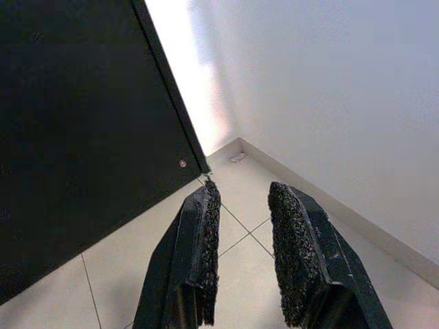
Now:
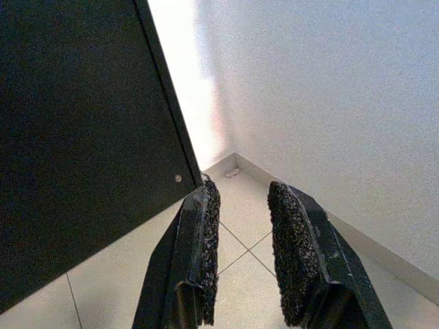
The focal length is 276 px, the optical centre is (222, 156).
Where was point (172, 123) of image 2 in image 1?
[173, 111]
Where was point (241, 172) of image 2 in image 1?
[246, 156]
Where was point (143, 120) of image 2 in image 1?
[144, 110]
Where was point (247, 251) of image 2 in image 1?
[249, 233]
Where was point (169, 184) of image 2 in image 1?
[174, 169]
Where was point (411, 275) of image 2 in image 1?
[410, 259]
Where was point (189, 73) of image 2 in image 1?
[188, 60]
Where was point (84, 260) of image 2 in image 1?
[97, 243]
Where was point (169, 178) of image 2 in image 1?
[174, 164]
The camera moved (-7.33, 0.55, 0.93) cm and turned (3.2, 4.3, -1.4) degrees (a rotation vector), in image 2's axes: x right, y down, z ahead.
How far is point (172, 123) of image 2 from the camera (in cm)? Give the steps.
In image 1: (173, 111)
Lens distortion: small
Corrected for the turn = (173, 111) rotated by (-3.2, -4.3, 1.4) degrees = (153, 125)
Disparity in x = 153 − 172 = -19 px
Pixels from centre = 153 − 222 = -69 px
Depth = (focal length × move right − pixels from centre × move ahead) / disparity = (276 × (-7.33) − (-69) × 0.93) / (-19) = (-2023.08 − (-64.17)) / (-19) = -1958.91 / (-19) = 103.1 cm
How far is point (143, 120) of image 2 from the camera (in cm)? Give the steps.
In image 1: (144, 110)
Lens distortion: small
Corrected for the turn = (144, 110) rotated by (-3.2, -4.3, 1.4) degrees = (123, 123)
Disparity in x = 123 − 143 = -20 px
Pixels from centre = 123 − 222 = -99 px
Depth = (focal length × move right − pixels from centre × move ahead) / disparity = (276 × (-7.33) − (-99) × 0.93) / (-20) = (-2023.08 − (-92.07)) / (-20) = -1931.01 / (-20) = 96.6 cm
